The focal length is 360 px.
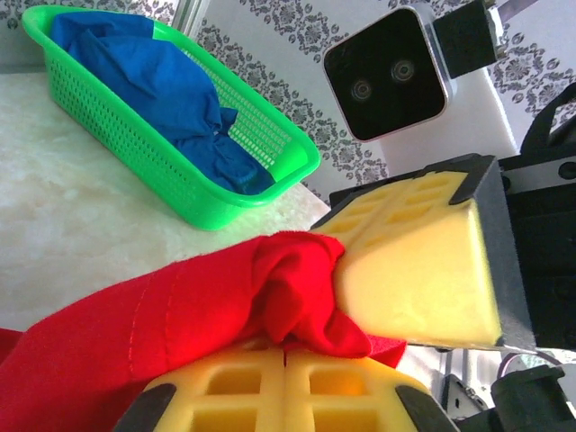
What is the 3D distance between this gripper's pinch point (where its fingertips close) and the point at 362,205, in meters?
0.053

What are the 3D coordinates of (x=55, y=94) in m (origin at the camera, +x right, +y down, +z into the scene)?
(-0.291, -0.160, 0.449)

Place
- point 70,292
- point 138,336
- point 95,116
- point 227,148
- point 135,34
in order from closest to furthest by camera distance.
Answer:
point 138,336 → point 70,292 → point 95,116 → point 135,34 → point 227,148

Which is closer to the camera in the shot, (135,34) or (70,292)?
(70,292)

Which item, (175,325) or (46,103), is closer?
(175,325)

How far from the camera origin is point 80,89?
16.13 inches

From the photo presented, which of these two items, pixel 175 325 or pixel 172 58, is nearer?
pixel 175 325

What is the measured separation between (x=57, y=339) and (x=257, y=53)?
693mm

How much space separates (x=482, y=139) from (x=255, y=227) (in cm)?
38.9

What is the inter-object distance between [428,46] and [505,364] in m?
0.602

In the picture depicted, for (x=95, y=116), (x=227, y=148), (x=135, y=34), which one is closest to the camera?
(x=95, y=116)

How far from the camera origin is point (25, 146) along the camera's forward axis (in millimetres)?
398

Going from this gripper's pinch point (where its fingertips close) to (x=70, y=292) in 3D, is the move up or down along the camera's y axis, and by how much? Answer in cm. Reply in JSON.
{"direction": "down", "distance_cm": 3.2}

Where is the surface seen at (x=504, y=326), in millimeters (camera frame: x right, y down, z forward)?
(52, 25, 82)

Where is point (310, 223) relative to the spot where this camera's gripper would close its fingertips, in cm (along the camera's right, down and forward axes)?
(4.5, -2.7, 49.2)

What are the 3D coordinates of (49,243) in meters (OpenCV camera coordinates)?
(-0.223, 0.023, 0.337)

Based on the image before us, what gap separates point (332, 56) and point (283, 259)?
107mm

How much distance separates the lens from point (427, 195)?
10.0 centimetres

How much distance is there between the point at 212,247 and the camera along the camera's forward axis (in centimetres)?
43.9

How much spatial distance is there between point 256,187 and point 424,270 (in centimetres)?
47.1

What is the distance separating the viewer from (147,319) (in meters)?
0.070

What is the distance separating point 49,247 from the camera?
1.095 feet

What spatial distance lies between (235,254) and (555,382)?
0.404 m

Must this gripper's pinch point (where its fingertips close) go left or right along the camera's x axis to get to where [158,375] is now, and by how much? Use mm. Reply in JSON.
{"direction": "left", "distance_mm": 25}

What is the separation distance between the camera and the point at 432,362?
0.500m

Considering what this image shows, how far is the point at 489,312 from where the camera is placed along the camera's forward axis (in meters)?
0.079

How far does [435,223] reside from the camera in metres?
0.080
